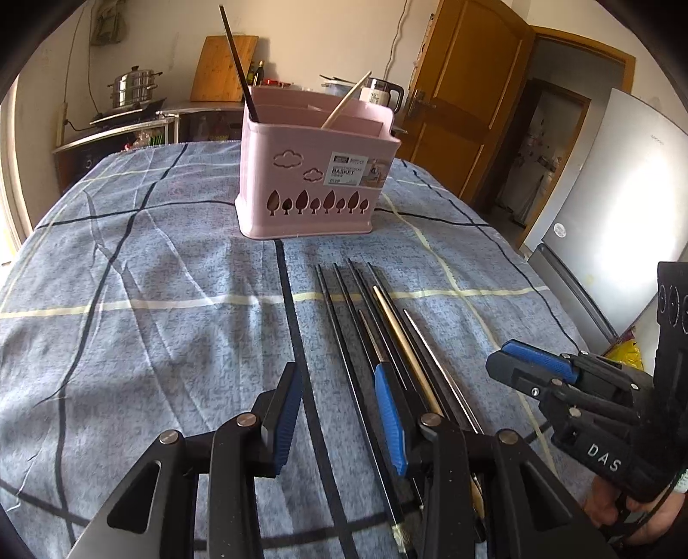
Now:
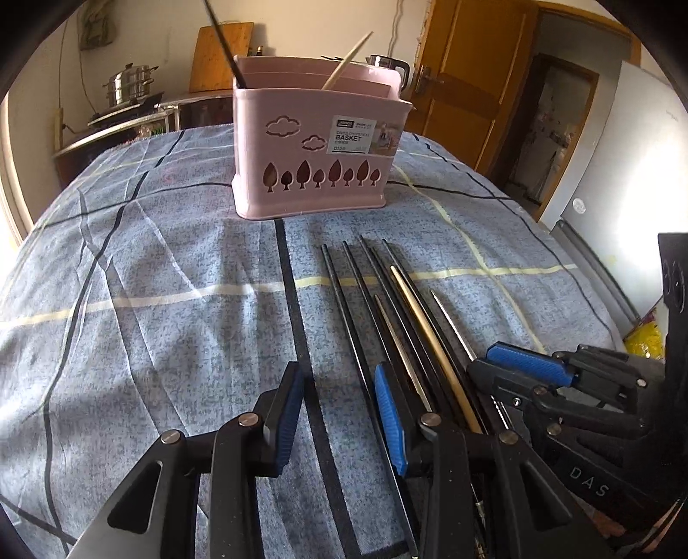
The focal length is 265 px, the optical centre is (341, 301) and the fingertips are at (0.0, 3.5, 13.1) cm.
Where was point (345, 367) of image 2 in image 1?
[334, 366]
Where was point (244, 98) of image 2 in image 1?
[257, 132]
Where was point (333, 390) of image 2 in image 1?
[324, 383]
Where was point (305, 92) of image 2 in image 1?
[308, 130]
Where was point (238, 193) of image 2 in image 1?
[242, 214]
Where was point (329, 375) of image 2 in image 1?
[321, 371]
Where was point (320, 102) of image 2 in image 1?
[320, 140]
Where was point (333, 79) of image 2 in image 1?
[333, 117]
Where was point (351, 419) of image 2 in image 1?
[338, 408]
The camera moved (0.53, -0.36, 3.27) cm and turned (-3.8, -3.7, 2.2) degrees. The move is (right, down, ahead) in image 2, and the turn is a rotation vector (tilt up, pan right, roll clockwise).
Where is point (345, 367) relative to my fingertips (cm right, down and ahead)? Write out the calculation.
In image 1: (334, 366)
Lens distortion: small
Corrected for the turn = (334, 366) rotated by (3.8, 3.7, -2.2) degrees = (353, 348)
Parallax in y = 348 - 367 = -19 px
Pixels from centre = 348 - 301 = 47 px
Depth = (focal length * move down - pixels from centre * move ahead) / parallax = (265 * (-0.36) - 47 * 3.27) / (-19) = (-95.4 - 153.69) / (-19) = -249.09 / (-19) = 13.1 cm
Right of the camera = (x - centre x) * depth / focal length = (345 - 341) * 13.1 / 265 = 0.2 cm
Down from the camera = (y - centre y) * depth / focal length = (367 - 301) * 13.1 / 265 = 3.3 cm
From the fingertips = (right, down, depth) - fingertips = (0.2, 3.3, 13.1) - (0.0, 3.5, 13.1) = (0.2, -0.2, 0.0) cm
If I closed now, would that point be between the fingertips? yes
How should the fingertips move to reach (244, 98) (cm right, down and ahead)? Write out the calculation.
In image 1: (257, 132)
Lens distortion: too large to triangulate
Depth ~ 13.1 cm
Right of the camera ~ -6.5 cm
Down from the camera ~ -13.7 cm
From the fingertips = (right, down, depth) - fingertips = (-6.5, -13.7, 13.1) - (0.0, 3.5, 13.1) = (-6.5, -17.2, 0.0) cm
If I closed now, would that point be between the fingertips? no
